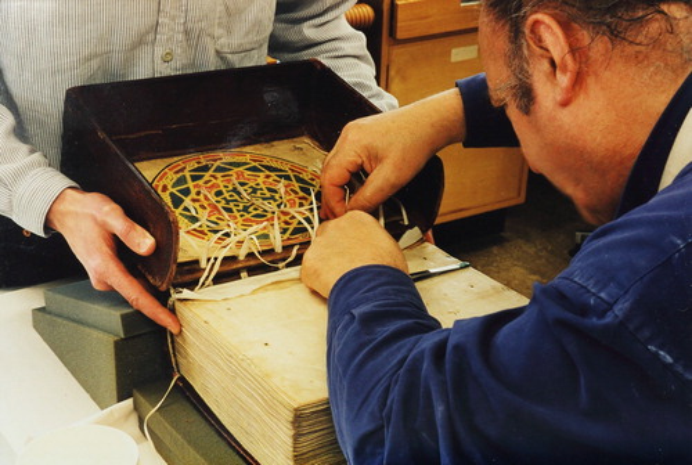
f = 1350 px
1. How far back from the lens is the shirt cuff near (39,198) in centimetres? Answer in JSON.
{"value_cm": 135}
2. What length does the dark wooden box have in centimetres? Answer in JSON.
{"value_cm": 40}
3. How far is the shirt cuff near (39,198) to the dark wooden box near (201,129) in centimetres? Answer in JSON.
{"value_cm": 21}
